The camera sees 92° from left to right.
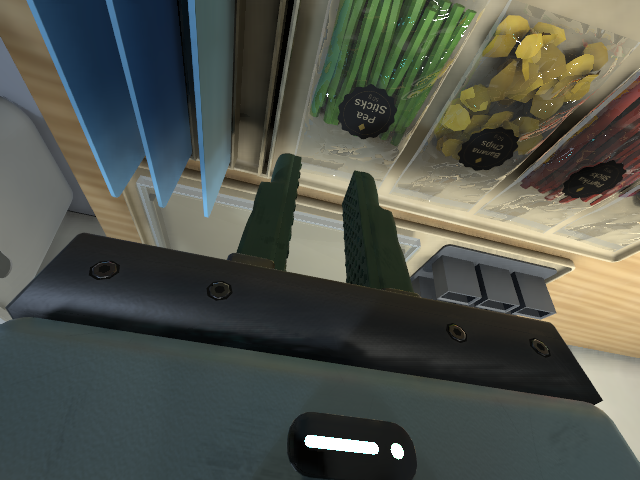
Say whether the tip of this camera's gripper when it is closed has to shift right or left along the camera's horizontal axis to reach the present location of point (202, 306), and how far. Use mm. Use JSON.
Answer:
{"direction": "left", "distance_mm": 23}

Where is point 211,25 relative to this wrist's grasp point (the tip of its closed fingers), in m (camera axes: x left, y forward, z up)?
(0.054, -0.002, 0.075)

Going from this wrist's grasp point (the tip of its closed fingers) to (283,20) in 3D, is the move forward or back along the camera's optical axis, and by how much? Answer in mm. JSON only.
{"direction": "forward", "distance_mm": 34}

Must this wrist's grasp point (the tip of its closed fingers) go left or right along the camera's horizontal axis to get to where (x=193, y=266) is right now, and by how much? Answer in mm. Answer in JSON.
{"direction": "left", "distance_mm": 27}

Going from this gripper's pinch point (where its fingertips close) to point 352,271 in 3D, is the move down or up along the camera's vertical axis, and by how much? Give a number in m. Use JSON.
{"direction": "down", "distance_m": 0.040}

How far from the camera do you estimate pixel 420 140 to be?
0.855 feet

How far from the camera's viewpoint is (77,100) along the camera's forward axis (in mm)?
165

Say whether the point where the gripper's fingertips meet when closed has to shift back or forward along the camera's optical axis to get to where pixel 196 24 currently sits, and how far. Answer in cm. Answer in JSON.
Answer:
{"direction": "back", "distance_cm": 2.0}

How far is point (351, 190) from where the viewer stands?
0.14 meters

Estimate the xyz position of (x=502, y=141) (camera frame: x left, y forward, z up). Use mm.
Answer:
(-136, 229, 73)

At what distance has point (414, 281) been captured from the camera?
0.44 meters

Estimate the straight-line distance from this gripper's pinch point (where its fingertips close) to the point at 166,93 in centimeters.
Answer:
12.5

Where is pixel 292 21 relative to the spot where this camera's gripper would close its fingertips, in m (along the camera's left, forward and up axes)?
(0.018, 0.032, 0.100)

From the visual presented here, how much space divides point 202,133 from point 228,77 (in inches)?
2.24

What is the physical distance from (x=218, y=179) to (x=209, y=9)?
0.12 metres

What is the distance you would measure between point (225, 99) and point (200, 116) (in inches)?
2.10

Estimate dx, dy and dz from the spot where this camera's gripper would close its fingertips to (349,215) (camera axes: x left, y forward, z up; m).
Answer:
(-0.011, -0.015, -0.018)

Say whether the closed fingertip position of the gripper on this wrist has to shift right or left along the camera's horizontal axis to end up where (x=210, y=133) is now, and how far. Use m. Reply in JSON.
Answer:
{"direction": "left", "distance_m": 0.069}

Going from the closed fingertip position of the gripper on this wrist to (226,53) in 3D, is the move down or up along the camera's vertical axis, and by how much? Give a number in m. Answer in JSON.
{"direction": "up", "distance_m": 0.084}

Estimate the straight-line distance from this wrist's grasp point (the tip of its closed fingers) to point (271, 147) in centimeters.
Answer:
12.6
